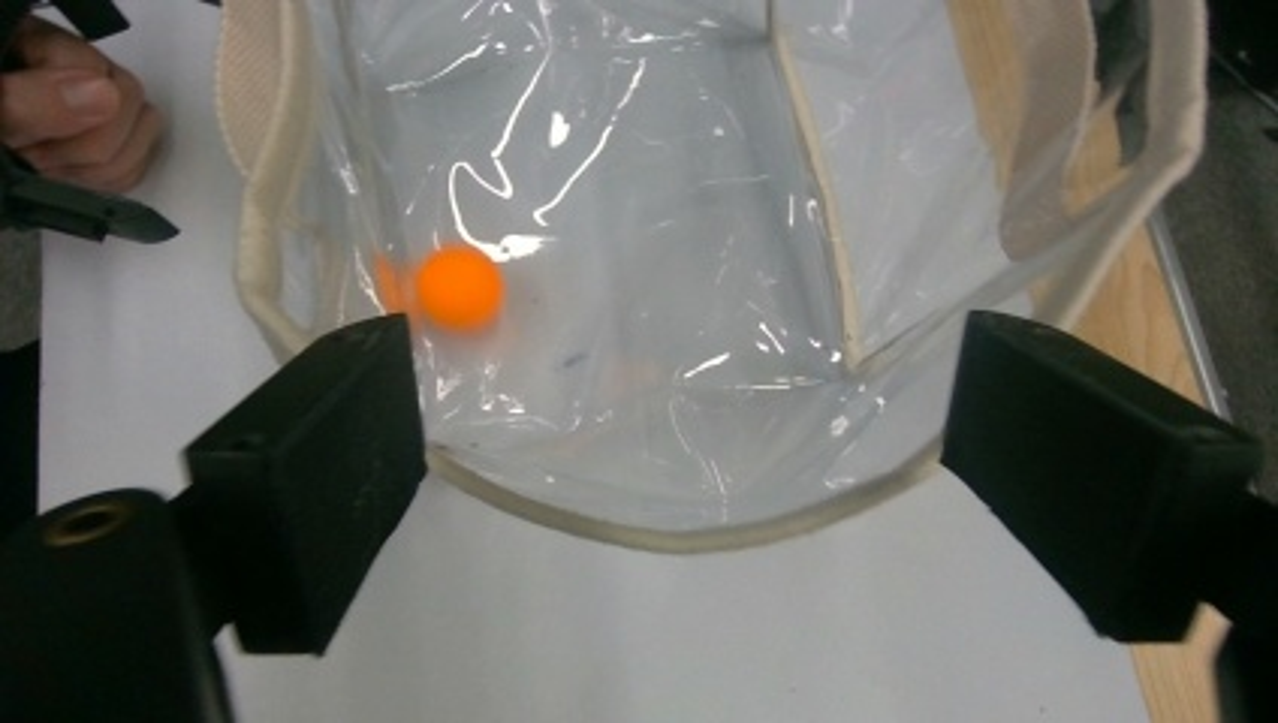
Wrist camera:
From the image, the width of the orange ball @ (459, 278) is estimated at 4 centimeters.
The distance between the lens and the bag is 35 centimeters.
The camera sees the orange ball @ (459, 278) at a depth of 29 centimeters.
